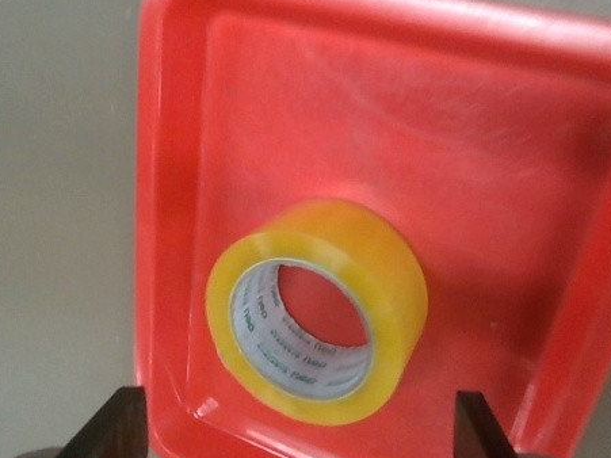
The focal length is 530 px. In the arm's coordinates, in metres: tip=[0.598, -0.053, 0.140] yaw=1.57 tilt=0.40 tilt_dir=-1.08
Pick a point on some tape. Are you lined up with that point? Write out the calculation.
Tape: pixel (382, 267)
Going straight down, the gripper lands at: (382, 286)
Error right in the picture ≈ -0.002 m
Error up in the picture ≈ 0.005 m
Picture right, in the arm's axes = (cos(yaw), sin(yaw)) = (cos(1.57), sin(1.57)) = (0.001, 1.000)
Picture up, in the arm's axes = (-sin(yaw), cos(yaw)) = (-1.000, 0.001)
Move = error right * picture right + error up * picture up = -0.002 * (0.001, 1.000) + 0.005 * (-1.000, 0.001) = (-0.005, -0.002) m
Goal = tip + move = (0.598, -0.053) + (-0.005, -0.002) = (0.593, -0.055) m
Length of the move = sqrt((-0.005)^2 + (-0.002)^2) = 0.005 m
Lined up (within 0.02 m)? 0.005 < 0.02, so yes
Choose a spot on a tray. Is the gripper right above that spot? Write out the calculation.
Tray: pixel (514, 155)
Going straight down, the gripper lands at: (382, 286)
Error right in the picture ≈ 0.053 m
Error up in the picture ≈ 0.056 m
Picture right, in the arm's axes = (cos(yaw), sin(yaw)) = (cos(1.57), sin(1.57)) = (0.001, 1.000)
Picture up, in the arm's axes = (-sin(yaw), cos(yaw)) = (-1.000, 0.001)
Move = error right * picture right + error up * picture up = 0.053 * (0.001, 1.000) + 0.056 * (-1.000, 0.001) = (-0.056, 0.053) m
Goal = tip + move = (0.598, -0.053) + (-0.056, 0.053) = (0.542, 0.000) m
Length of the move = sqrt((-0.056)^2 + 0.053^2) = 0.077 m
Lined up (within 0.02 m)? 0.077 >= 0.02, so no
